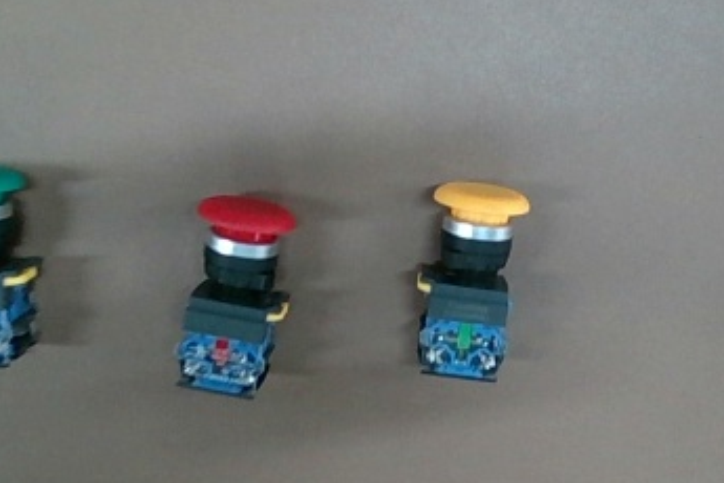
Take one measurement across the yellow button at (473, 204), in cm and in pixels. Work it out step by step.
Actual span ≈ 3.6 cm
Edge pixels: (441, 204), (529, 204)
Span in pixels = 529 - 441 = 88 px
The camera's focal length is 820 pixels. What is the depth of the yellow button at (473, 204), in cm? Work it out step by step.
Depth = focal length * actual span / span in pixels = 820 * 3.6 / 88 = 33.5 cm
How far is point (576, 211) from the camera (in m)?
0.356
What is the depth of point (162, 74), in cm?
33.2
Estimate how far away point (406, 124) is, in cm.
34.3
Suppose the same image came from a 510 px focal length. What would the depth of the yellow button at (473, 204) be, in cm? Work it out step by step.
Depth = focal length * actual span / span in pixels = 510 * 3.6 / 88 = 20.9 cm
